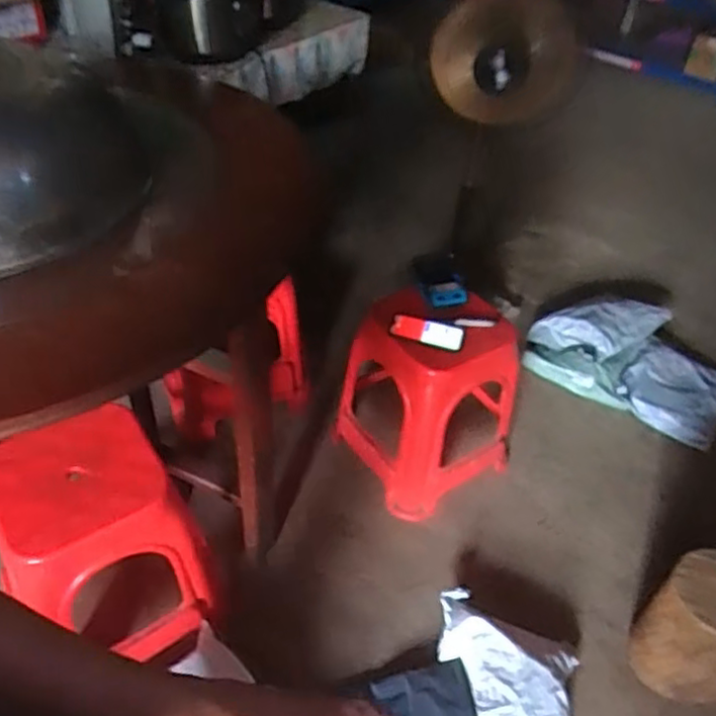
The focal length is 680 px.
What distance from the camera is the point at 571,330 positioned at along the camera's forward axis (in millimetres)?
2203

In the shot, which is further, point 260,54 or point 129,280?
point 260,54

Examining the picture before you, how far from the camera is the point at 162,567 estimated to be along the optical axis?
4.081 ft

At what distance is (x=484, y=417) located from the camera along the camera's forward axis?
1.91 metres

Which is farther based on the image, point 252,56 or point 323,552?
point 252,56

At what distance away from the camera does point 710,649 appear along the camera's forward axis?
126.3cm

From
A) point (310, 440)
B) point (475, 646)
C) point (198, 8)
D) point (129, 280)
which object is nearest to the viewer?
point (129, 280)

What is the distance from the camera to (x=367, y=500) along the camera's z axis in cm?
172.5

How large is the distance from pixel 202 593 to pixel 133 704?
1.02 metres

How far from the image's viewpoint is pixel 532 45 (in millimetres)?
1758

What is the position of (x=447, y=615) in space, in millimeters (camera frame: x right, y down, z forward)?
(192, 551, 1482)

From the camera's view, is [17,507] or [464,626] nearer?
[17,507]

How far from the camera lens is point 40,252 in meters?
1.08

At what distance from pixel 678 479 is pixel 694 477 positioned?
0.07m

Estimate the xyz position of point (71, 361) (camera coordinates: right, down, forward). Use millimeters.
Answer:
(-422, 4, 995)

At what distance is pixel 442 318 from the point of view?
5.405 ft

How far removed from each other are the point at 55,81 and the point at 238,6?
1442 millimetres

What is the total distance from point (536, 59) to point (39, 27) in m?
1.42

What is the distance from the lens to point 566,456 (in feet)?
6.35

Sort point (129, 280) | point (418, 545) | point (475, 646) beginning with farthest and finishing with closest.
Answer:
point (418, 545) → point (475, 646) → point (129, 280)

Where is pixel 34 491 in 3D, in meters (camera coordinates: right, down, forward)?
(-0.577, 0.238, 1.214)

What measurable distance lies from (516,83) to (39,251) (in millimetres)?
1312

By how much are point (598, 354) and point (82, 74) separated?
1.62 m
